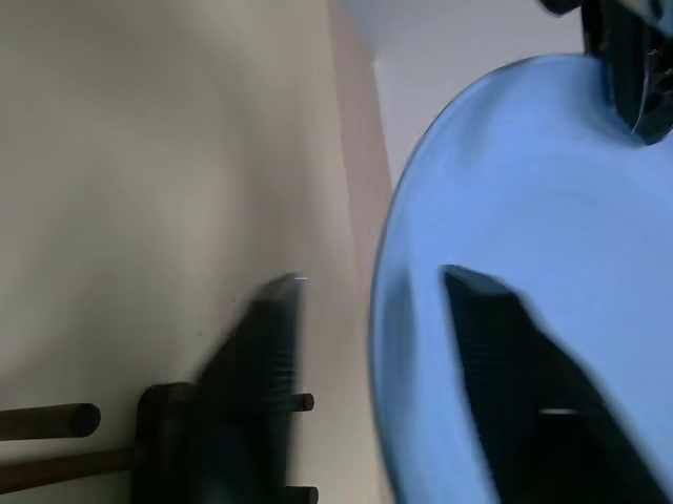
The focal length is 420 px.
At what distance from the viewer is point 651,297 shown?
15.0 centimetres

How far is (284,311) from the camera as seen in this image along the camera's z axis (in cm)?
7.9

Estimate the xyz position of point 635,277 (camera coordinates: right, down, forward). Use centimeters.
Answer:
(11.2, 1.0, 15.0)

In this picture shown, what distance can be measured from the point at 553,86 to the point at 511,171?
3.3 centimetres

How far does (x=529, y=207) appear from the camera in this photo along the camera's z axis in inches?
5.44

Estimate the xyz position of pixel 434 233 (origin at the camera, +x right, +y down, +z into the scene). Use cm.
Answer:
(2.8, -0.5, 11.1)

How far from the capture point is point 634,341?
14.3cm

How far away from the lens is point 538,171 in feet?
0.458

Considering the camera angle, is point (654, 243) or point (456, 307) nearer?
point (456, 307)

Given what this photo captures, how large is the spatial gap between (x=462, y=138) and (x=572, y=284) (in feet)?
0.222

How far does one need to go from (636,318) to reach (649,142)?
6.5 cm

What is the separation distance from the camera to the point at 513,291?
0.264ft

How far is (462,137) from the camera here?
11.9 centimetres

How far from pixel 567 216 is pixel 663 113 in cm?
6.0

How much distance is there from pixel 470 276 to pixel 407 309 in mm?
17

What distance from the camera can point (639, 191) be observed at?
0.509 ft

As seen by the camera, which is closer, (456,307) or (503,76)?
(456,307)

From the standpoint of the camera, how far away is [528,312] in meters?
0.075

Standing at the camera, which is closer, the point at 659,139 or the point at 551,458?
the point at 551,458

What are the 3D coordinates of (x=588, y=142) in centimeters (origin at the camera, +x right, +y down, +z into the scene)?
(9.2, -3.9, 14.7)

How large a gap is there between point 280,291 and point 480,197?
76mm
